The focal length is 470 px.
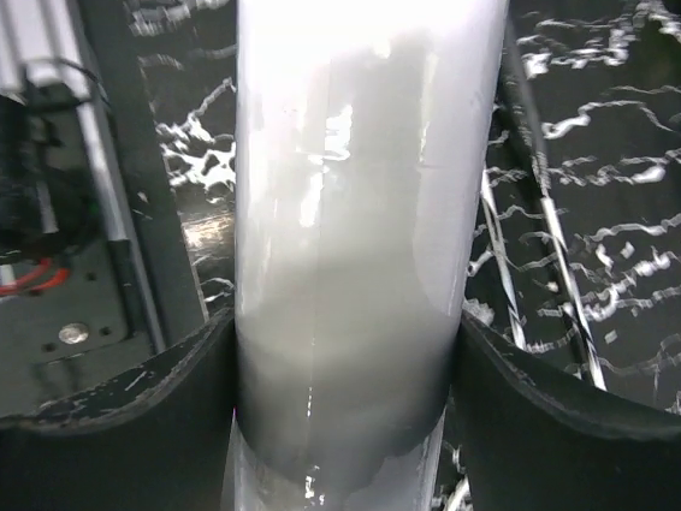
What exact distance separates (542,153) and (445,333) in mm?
300

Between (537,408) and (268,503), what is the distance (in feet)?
0.255

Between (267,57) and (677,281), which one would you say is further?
(677,281)

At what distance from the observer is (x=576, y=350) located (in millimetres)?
352

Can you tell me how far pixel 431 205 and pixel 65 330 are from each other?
12.66 inches

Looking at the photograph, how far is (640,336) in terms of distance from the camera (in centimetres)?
35.5

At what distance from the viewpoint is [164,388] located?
0.278ft

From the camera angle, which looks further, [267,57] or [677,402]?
[677,402]

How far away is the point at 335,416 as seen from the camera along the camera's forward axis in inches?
4.29

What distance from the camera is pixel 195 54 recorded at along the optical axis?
366 millimetres

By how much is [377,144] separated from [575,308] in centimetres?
31.7

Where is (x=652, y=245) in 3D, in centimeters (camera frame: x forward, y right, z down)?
(36.2, 24.7, -0.8)

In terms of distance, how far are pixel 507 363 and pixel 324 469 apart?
51mm

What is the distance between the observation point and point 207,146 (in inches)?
14.17

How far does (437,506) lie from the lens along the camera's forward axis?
33.9 cm

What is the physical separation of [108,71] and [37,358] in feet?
0.718

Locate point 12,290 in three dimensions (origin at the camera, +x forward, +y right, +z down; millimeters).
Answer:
(339, -233, 25)

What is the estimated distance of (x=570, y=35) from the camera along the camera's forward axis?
1.234 ft

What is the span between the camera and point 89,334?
334 mm

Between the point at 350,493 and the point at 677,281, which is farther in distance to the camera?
the point at 677,281

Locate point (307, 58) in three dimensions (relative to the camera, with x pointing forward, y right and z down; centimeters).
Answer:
(9.5, -0.7, -3.9)
